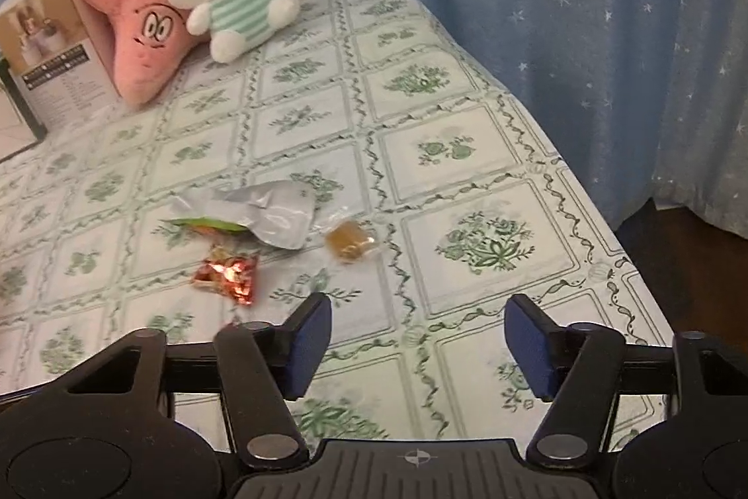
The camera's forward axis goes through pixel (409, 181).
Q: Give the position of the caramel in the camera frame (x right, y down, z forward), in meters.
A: (-0.040, 0.031, 0.288)
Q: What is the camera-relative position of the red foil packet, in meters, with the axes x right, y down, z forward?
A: (-0.112, 0.051, 0.279)
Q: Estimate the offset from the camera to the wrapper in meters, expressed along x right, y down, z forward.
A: (-0.107, 0.018, 0.305)
